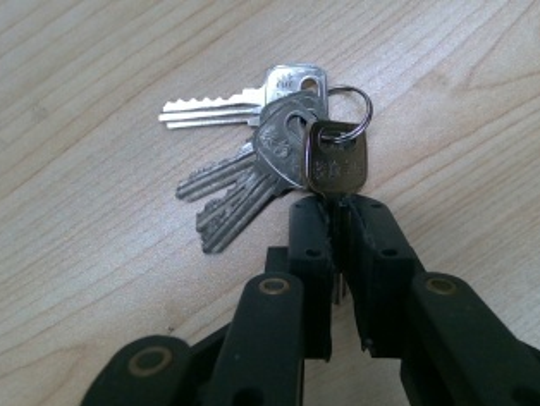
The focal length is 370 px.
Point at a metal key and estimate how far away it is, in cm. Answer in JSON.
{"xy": [291, 78], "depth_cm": 11.4}
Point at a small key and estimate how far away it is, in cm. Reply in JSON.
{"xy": [217, 176], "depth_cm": 11.5}
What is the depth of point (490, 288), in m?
0.110
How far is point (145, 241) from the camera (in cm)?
11.5
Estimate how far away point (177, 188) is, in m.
0.115
